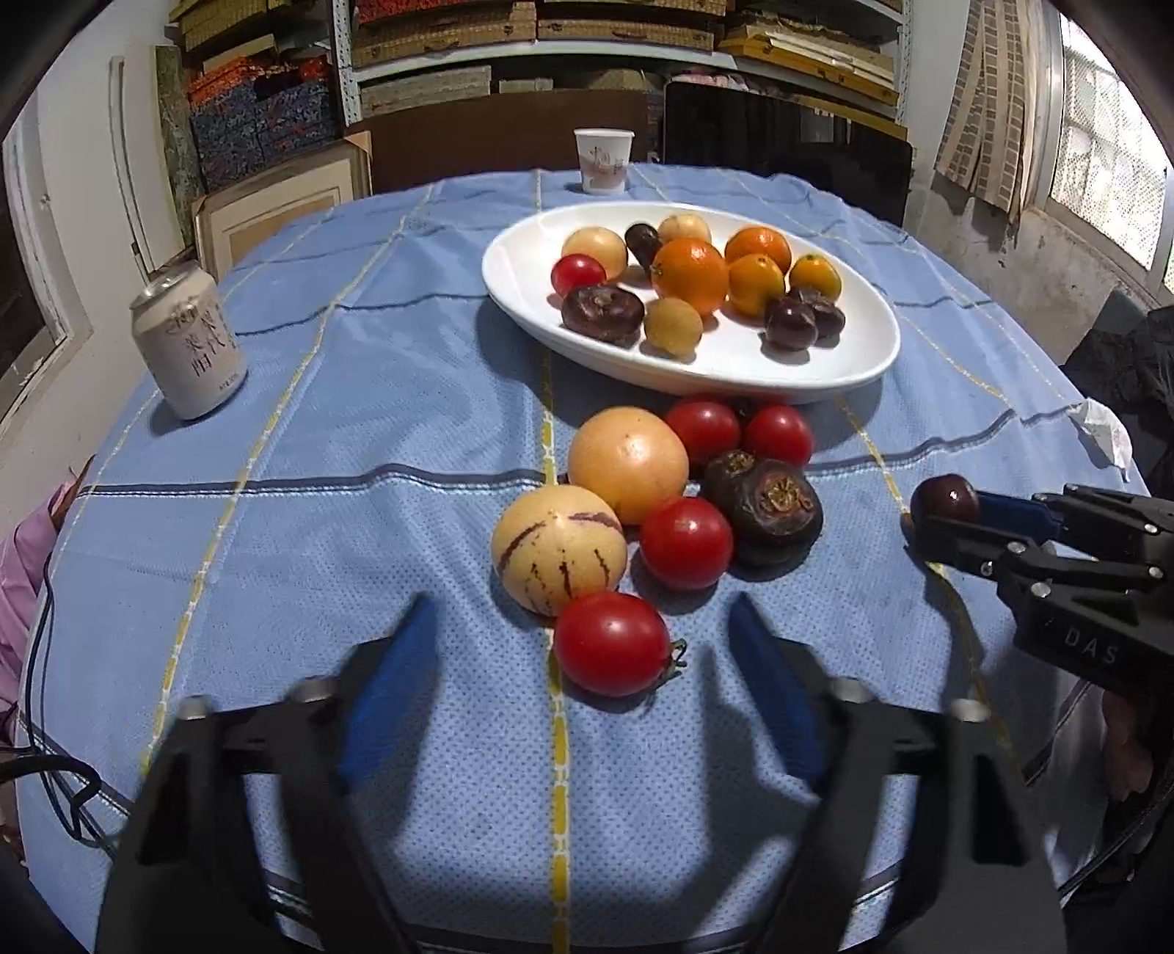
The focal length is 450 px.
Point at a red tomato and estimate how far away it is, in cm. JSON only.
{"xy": [613, 654], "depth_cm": 10.9}
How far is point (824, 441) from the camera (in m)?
0.192
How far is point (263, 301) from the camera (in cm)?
30.7
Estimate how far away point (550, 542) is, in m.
0.122
